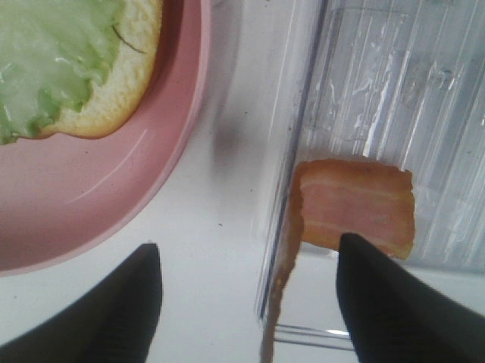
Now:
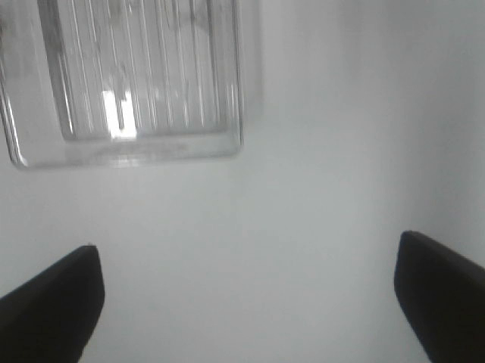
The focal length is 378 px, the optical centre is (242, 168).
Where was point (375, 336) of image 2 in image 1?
out of view
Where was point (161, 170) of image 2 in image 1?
hidden
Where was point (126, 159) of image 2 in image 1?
hidden
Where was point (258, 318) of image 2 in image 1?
out of view
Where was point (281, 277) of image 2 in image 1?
out of view
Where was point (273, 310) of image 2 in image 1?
out of view
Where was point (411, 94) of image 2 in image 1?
out of view
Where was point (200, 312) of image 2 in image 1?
out of view
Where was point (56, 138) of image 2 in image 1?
[259, 216]
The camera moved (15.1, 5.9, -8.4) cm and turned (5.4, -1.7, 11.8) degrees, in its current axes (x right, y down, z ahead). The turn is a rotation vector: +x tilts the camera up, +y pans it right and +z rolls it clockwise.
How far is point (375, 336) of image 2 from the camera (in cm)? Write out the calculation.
In image 1: out of view, so can't triangulate
Estimated depth ≈ 31.9 cm
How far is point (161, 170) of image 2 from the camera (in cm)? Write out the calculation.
In image 1: hidden, so can't triangulate
Estimated depth ≈ 27.8 cm
